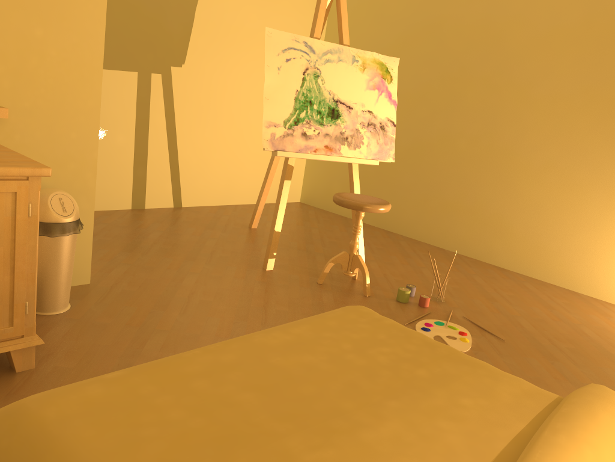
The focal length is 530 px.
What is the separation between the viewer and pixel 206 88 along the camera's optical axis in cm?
455

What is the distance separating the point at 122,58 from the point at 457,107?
106 inches

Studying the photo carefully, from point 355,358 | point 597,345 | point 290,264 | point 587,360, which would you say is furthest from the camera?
point 290,264

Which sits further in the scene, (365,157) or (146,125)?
(146,125)

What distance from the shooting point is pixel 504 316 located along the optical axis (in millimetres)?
3182

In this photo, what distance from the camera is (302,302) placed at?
289 cm

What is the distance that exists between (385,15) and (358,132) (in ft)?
6.28

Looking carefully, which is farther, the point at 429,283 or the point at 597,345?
the point at 429,283

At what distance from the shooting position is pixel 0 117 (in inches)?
85.0

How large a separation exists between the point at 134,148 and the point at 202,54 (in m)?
0.97

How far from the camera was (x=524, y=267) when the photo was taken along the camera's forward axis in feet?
13.8

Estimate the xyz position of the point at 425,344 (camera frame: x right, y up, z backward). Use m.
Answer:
(0.34, -0.33, -1.54)

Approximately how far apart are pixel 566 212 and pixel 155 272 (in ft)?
9.73

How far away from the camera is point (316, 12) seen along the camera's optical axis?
11.0 feet

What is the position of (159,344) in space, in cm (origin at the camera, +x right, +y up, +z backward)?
(-61, -47, -219)

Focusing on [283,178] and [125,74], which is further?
[125,74]

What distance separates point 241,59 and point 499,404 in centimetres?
410

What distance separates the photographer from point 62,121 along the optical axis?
2390 mm

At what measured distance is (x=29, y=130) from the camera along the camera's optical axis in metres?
2.30

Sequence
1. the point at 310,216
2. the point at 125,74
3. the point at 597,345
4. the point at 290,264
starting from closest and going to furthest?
the point at 597,345 → the point at 290,264 → the point at 125,74 → the point at 310,216

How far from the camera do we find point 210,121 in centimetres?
466

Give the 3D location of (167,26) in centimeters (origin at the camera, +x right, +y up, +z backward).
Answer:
(-108, 159, -414)

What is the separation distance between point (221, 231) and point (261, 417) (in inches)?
121
